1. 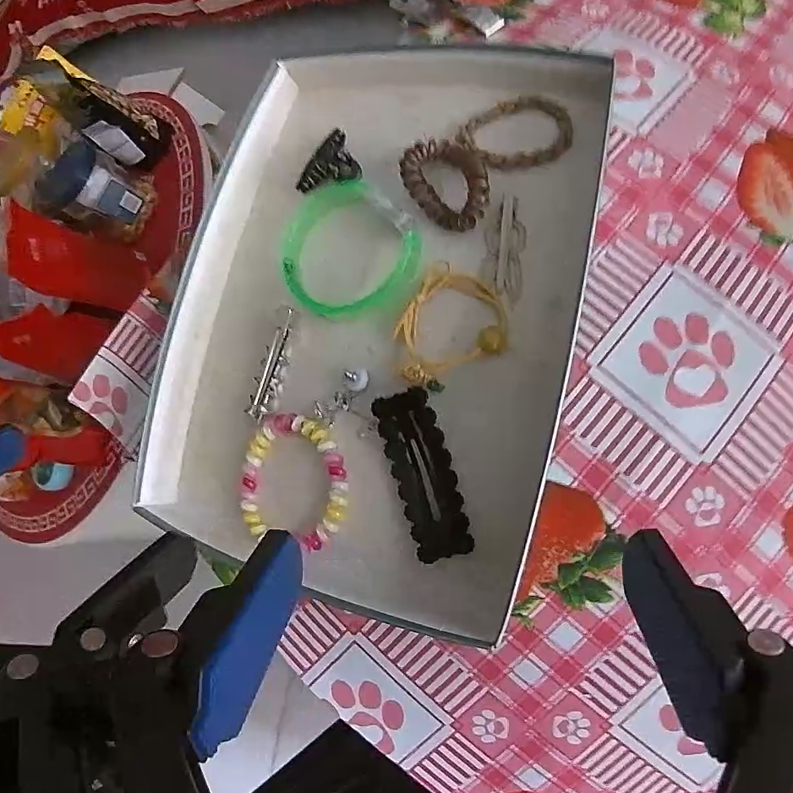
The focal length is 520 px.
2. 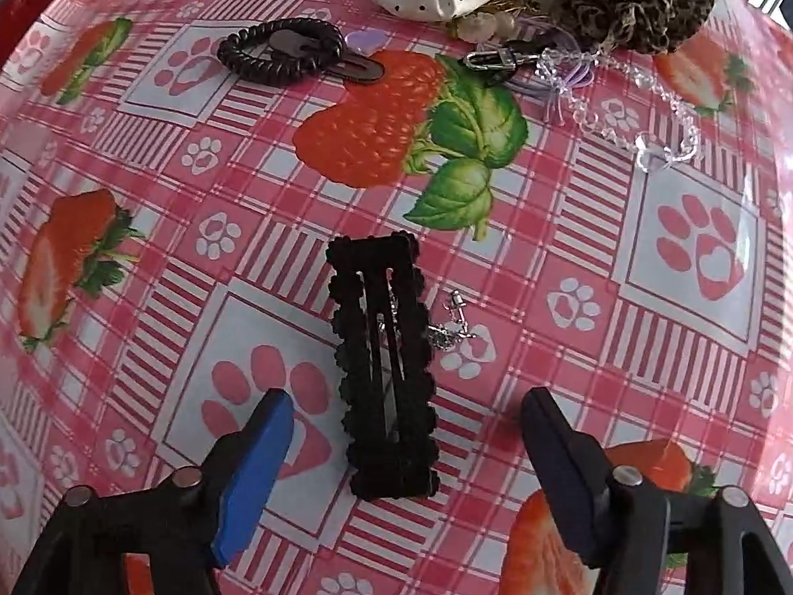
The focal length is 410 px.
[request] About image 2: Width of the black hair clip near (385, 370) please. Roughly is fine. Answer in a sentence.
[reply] In reality, the black hair clip near (385, 370) is 3 cm wide.
